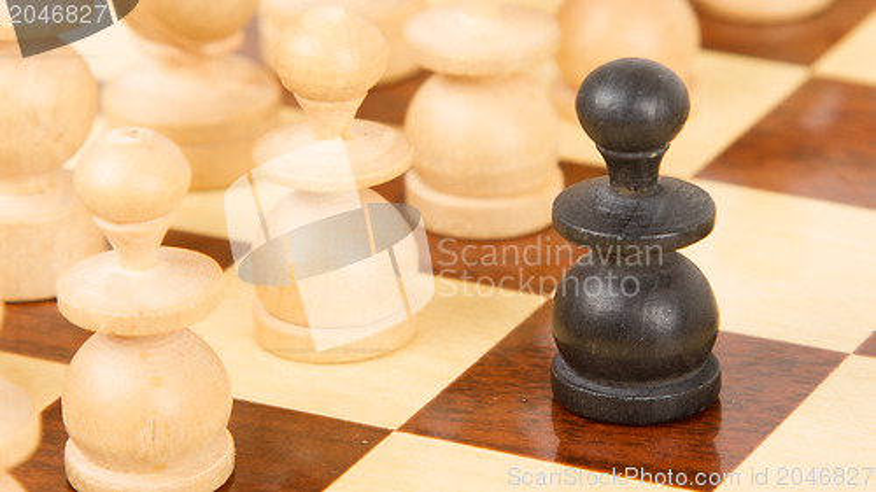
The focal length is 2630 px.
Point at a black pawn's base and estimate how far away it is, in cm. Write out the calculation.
Pixel: (635, 396)
Edges: (554, 396), (717, 396)
Size in the image = 717 - 554 = 163 px
True size ≈ 2.0 cm
Distance from the camera = focal length · true size / size in the image = 2630 · 2.0 / 163 = 32.3 cm
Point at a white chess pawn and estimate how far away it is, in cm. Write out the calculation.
Pixel: (335, 196)
Edges: (332, 7), (339, 361)
Size in the image = √((339 - 332)² + (361 - 7)²) = 354 px
True size ≈ 4.6 cm
Distance from the camera = focal length · true size / size in the image = 2630 · 4.6 / 354 = 34.2 cm
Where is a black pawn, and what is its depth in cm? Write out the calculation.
Pixel: (633, 261)
Edges: (633, 58), (636, 422)
Size in the image = √((636 - 633)² + (422 - 58)²) = 364 px
True size ≈ 4.5 cm
Distance from the camera = focal length · true size / size in the image = 2630 · 4.5 / 364 = 32.5 cm
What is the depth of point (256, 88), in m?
0.404
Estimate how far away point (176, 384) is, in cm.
31.2
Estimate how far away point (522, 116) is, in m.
0.380
